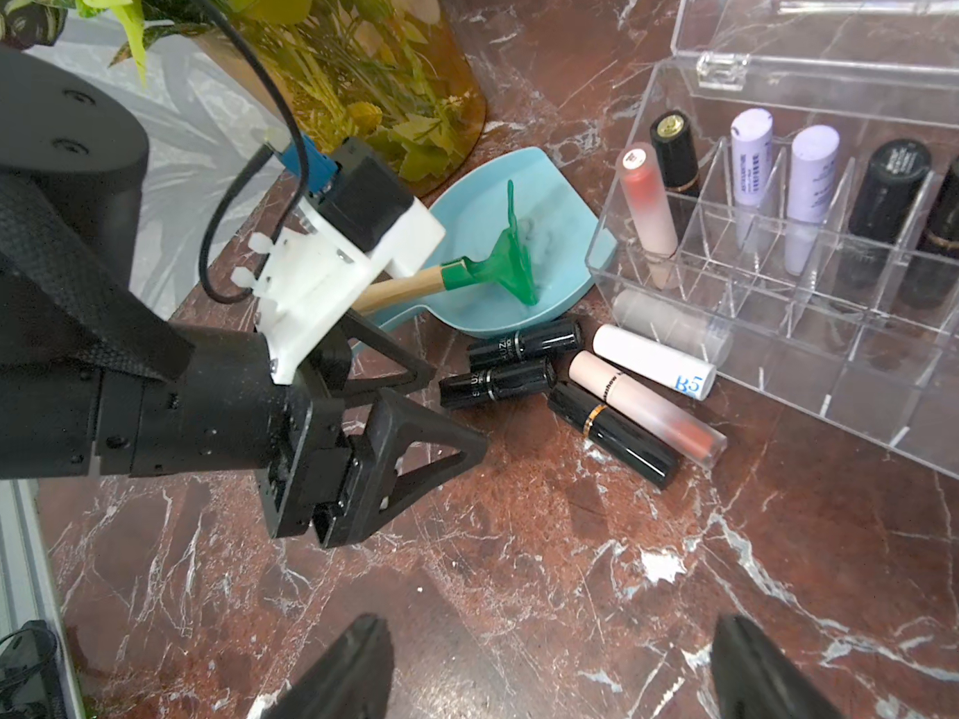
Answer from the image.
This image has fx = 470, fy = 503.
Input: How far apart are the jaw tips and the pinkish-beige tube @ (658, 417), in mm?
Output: 160 millimetres
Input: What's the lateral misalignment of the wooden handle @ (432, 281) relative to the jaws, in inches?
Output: left 3.2 inches
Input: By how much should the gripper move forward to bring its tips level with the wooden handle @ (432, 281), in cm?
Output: 24.6 centimetres
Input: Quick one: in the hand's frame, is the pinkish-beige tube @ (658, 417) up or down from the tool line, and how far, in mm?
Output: down 42 millimetres
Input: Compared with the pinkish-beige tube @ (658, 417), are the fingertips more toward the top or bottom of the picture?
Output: bottom
